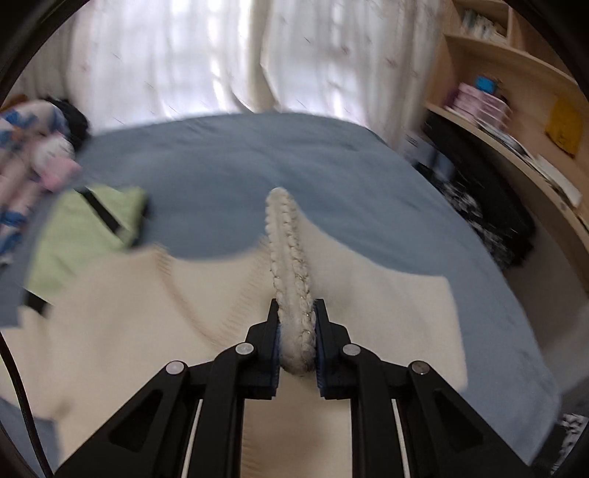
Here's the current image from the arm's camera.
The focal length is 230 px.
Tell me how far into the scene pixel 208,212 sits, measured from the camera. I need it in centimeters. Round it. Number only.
43
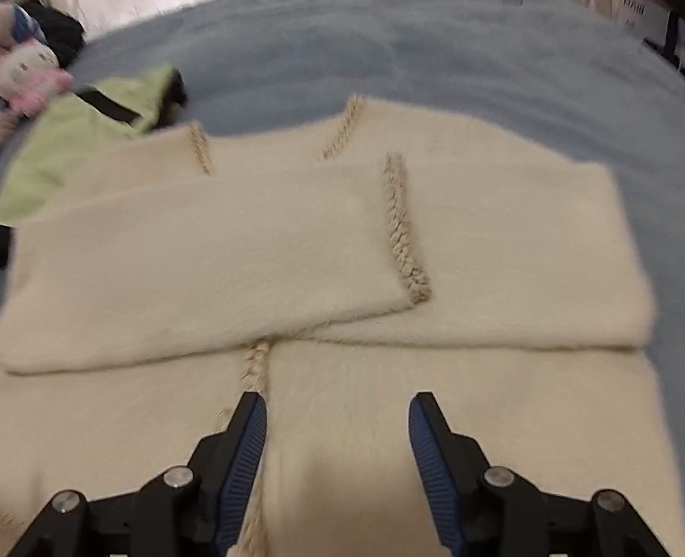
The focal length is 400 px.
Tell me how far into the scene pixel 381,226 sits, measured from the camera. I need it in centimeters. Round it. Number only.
29
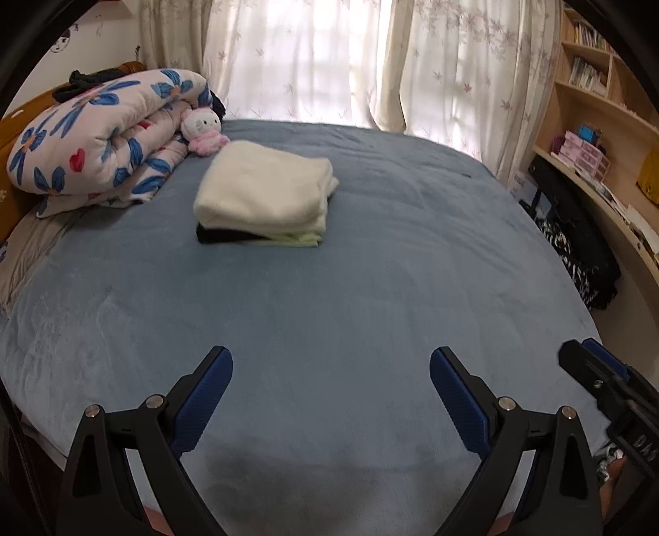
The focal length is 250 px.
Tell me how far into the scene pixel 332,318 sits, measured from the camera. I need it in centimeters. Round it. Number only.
44
